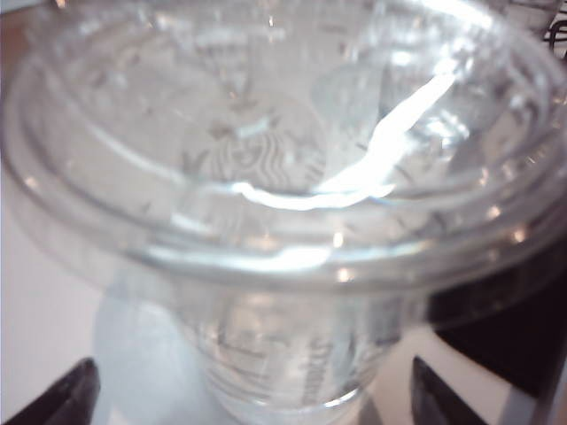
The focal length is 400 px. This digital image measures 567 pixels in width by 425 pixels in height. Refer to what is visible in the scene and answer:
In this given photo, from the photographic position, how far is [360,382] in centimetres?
14.0

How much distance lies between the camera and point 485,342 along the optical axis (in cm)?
14.7

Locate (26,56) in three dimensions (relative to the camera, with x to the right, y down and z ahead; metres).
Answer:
(-0.199, -0.118, 0.302)

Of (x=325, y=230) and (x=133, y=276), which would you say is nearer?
(x=133, y=276)

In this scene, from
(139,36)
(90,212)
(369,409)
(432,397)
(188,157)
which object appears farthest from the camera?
(139,36)

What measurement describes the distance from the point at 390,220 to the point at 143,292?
4.65 inches

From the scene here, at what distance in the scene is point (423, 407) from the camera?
8.0 cm

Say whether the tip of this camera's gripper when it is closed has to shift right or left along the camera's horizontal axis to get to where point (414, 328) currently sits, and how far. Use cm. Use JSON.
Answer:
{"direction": "right", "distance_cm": 5.7}

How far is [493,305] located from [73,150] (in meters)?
0.222

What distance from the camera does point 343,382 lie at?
0.458 ft

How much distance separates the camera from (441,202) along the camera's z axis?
0.212 metres

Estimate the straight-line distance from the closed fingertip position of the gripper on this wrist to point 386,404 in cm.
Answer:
6.3

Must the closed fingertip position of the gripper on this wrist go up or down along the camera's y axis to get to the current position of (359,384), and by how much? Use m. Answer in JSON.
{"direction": "down", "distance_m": 0.021}

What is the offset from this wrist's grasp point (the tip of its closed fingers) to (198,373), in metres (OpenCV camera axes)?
(-0.023, 0.017, 0.044)

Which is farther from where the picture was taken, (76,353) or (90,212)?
(90,212)

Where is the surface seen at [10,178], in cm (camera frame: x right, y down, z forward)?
(-14.3, -1.8, 20.5)

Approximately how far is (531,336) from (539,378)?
0.054 feet

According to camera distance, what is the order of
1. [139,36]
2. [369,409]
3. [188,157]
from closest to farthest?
1. [369,409]
2. [188,157]
3. [139,36]

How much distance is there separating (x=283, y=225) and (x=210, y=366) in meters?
0.074

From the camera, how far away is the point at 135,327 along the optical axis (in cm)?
15.0

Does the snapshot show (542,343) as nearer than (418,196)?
Yes

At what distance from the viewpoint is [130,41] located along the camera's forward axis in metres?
0.323

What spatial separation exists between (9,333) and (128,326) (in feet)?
0.138

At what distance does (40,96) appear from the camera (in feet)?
0.859

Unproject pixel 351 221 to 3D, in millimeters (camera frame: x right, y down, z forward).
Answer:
(30, 4, 197)

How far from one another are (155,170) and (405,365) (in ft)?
0.507

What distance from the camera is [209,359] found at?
143mm
